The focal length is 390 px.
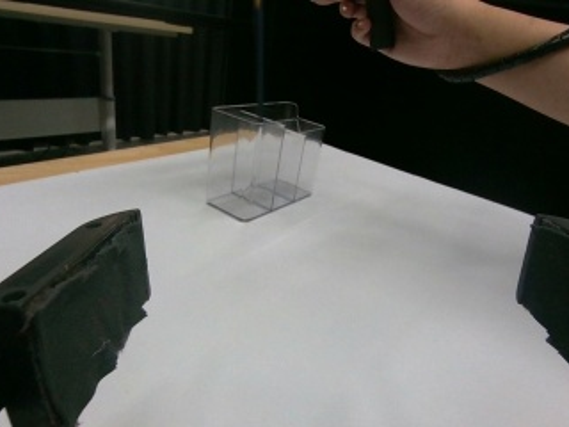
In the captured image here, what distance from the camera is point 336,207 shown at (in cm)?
46.1

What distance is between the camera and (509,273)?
380mm

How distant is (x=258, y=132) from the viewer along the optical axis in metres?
0.357

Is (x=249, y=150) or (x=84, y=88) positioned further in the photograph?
(x=84, y=88)

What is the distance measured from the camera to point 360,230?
0.414 m

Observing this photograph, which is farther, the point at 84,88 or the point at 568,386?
the point at 84,88

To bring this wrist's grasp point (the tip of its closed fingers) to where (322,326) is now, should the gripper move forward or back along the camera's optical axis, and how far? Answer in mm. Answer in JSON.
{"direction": "forward", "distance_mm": 157}

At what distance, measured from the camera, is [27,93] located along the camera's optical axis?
1817mm

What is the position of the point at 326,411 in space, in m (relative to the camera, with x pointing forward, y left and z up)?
(0.209, -0.023, -0.108)

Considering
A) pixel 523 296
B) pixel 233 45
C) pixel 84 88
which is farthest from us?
pixel 84 88

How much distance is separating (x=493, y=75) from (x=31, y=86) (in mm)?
2068

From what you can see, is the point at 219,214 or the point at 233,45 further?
the point at 233,45

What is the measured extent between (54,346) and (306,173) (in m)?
0.401

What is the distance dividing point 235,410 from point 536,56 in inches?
13.07

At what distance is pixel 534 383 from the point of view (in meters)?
0.249

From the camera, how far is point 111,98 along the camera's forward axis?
5.612 ft

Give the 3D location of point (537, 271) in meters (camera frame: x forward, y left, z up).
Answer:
(0.073, -0.049, -0.011)

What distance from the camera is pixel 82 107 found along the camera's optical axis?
1748 millimetres

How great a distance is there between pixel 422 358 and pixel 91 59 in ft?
7.203

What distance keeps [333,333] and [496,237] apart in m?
0.295

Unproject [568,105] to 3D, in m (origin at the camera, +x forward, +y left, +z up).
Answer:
(0.301, -0.228, 0.087)

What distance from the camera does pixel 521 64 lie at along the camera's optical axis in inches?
11.92

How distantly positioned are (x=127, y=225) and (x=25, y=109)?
6.096 feet

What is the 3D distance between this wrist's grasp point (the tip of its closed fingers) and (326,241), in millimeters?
273

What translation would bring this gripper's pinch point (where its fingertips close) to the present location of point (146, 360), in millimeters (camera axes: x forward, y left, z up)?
(110, 92, -77)

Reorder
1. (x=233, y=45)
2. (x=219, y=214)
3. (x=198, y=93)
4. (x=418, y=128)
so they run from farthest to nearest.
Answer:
(x=198, y=93)
(x=233, y=45)
(x=418, y=128)
(x=219, y=214)

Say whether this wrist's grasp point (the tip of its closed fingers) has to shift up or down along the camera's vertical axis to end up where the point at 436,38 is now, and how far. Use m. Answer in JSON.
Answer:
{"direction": "up", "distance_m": 0.158}
